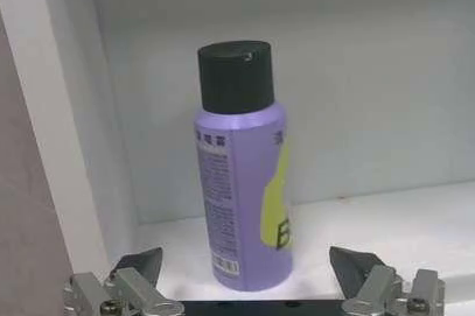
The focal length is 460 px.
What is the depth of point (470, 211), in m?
0.286
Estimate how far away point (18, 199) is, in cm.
30.4
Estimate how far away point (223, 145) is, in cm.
20.8
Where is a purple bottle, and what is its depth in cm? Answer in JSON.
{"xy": [239, 125], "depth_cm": 20.5}
